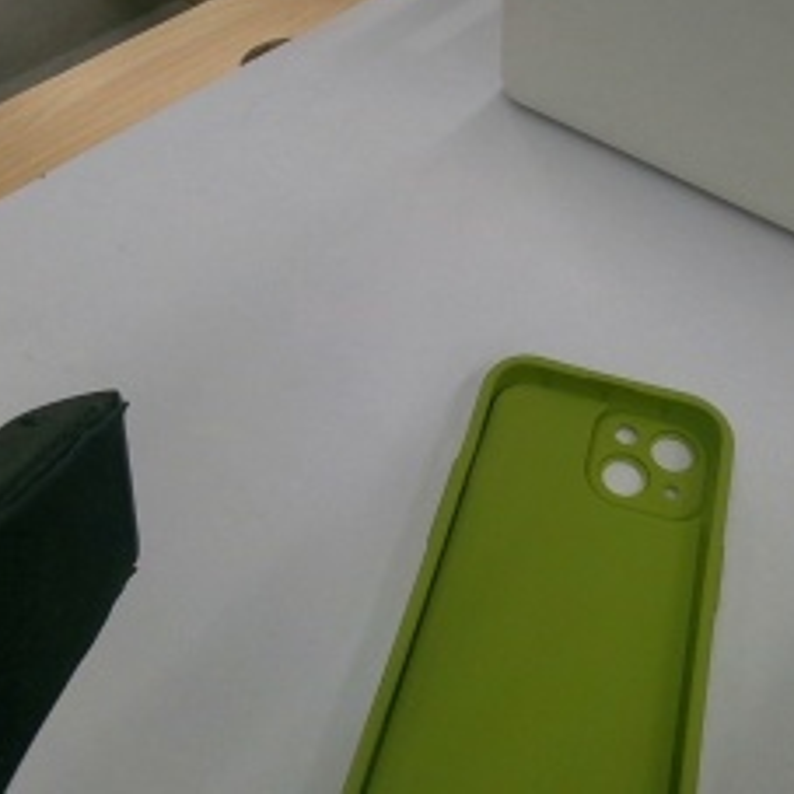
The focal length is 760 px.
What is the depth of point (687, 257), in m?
0.283
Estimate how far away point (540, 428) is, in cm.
23.7
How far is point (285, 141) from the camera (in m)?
0.329
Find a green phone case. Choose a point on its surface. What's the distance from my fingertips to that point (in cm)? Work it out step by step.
Where the fingertips would meet: pixel (471, 424), depth ≈ 11.4 cm
Green phone case: pixel (543, 683), depth ≈ 19.2 cm
Ahead = object depth - fingertip depth = 19.2 - 11.4 = 7.8 cm
Right of the fingertips ≈ 2.5 cm
Down from the fingertips ≈ 7.1 cm
Straight-line distance = √(ahead² + right² + down²) = √(7.8² + 2.5² + 7.1²) = 10.8 cm
